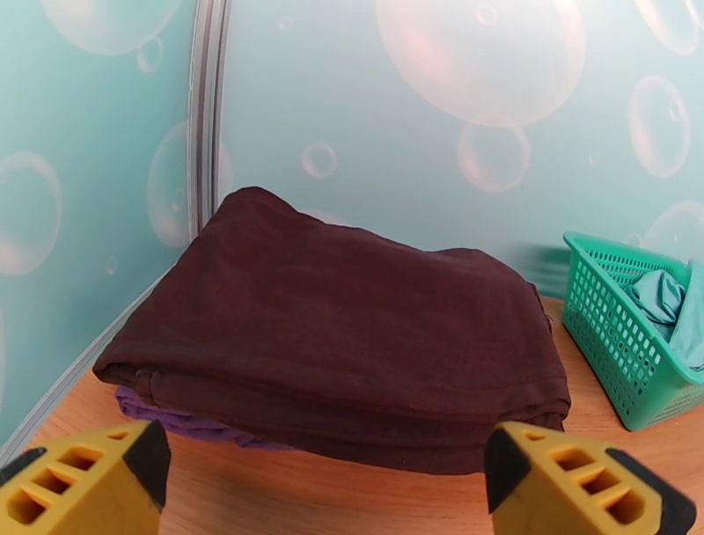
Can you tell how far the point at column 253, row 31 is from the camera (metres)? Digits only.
0.417
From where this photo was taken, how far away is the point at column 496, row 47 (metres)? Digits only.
0.365
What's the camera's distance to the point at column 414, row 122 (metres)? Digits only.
0.436
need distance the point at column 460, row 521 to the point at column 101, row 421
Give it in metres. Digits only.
0.257
